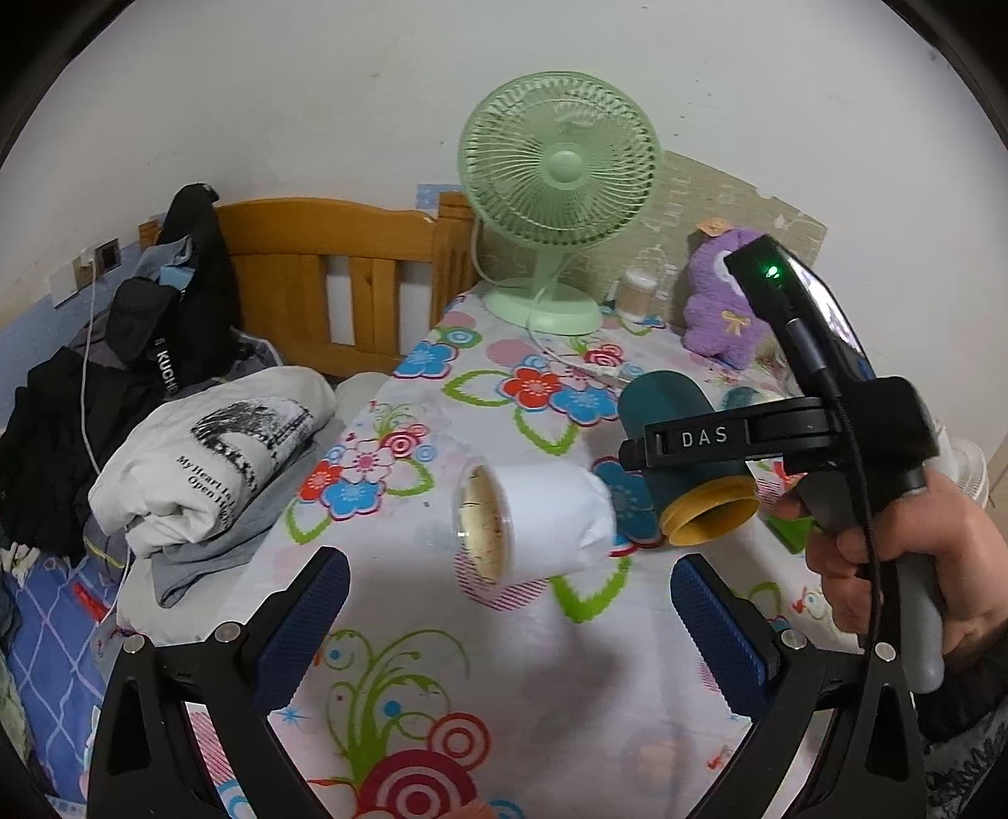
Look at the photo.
The physical width of the white paper-wrapped cup at (526,521) comes out to 2.3 inches.
Looking through the camera, the purple plush toy at (726,331) is about 18.9 inches away.
Of the green desk fan at (558,155) and the white paper-wrapped cup at (526,521), the one nearer the lens is the white paper-wrapped cup.
